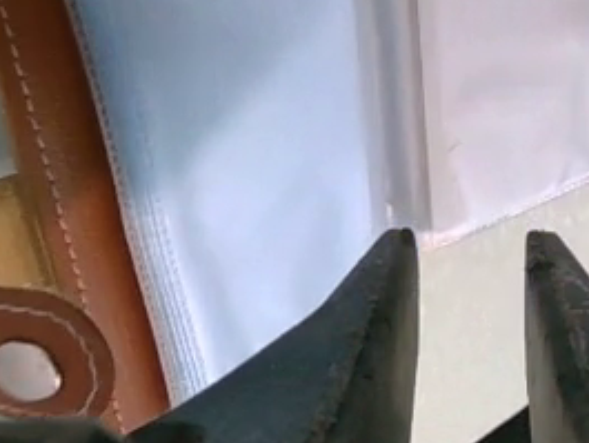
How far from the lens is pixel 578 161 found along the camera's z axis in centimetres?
23.7

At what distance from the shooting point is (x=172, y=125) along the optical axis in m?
0.172

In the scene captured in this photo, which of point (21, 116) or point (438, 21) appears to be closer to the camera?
point (21, 116)

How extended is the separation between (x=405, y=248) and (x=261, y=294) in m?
0.064

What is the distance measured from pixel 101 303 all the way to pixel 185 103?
41mm

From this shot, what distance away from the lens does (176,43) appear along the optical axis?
16.6cm

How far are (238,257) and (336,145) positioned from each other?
30 mm

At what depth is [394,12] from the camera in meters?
0.191

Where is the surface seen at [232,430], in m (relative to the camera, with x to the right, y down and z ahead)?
(-0.004, 0.016, 0.078)

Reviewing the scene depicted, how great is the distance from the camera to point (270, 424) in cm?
7.9

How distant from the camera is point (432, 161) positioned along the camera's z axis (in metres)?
0.212

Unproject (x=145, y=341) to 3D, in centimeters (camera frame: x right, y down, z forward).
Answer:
(-2.7, 2.2, 19.2)

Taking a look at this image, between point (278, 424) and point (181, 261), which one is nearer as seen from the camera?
point (278, 424)

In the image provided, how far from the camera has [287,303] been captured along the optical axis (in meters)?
0.200

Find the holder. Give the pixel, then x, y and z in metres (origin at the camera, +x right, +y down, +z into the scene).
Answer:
(310,79), at (0.003, -0.027, 0.184)

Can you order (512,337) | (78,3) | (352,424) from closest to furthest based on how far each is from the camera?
1. (352,424)
2. (78,3)
3. (512,337)

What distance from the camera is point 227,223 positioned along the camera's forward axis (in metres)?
0.184
